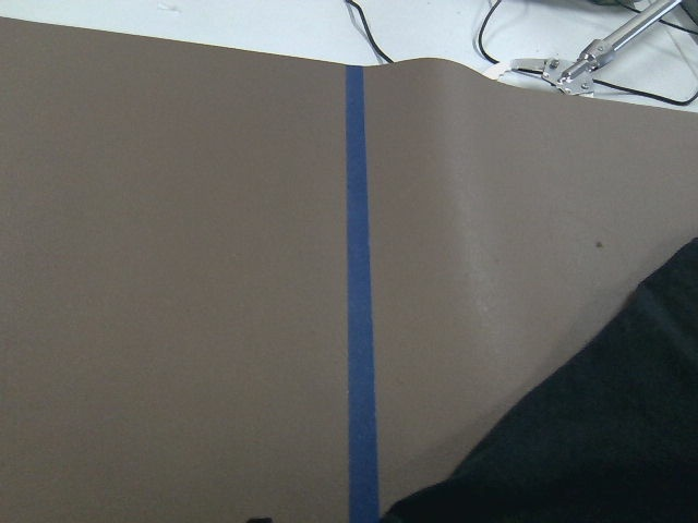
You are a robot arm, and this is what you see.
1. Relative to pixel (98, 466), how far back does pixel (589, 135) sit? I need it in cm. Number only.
13.4
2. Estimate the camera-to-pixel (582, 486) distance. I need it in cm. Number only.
17.7
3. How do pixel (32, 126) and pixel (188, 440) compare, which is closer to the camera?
pixel (188, 440)
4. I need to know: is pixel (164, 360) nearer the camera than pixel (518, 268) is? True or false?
True.
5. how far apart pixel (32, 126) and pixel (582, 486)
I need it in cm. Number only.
27.4
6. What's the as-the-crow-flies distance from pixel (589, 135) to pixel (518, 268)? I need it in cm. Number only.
11.7
